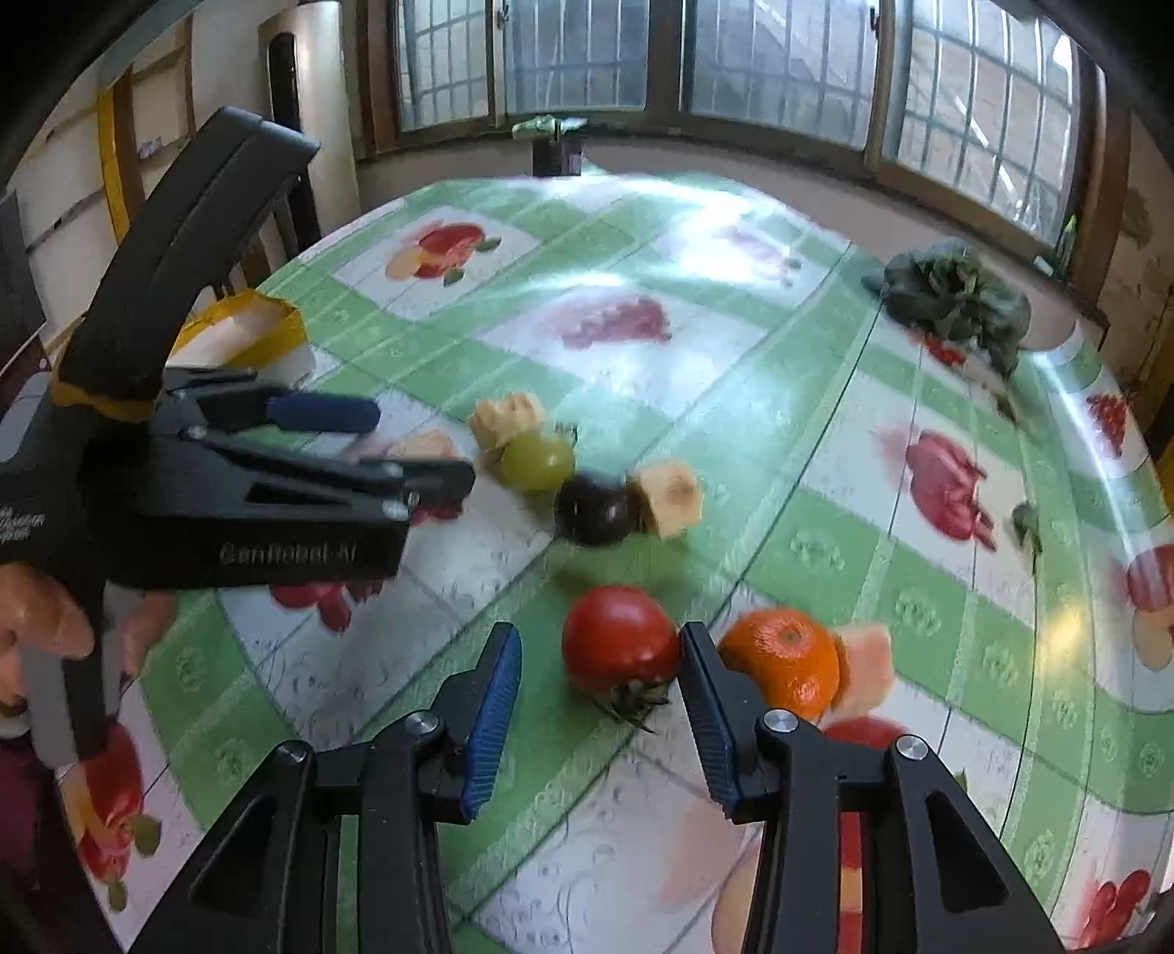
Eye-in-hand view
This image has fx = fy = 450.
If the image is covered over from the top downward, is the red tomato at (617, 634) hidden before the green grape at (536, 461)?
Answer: No.
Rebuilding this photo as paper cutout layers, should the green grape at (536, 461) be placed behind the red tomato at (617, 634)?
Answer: Yes.
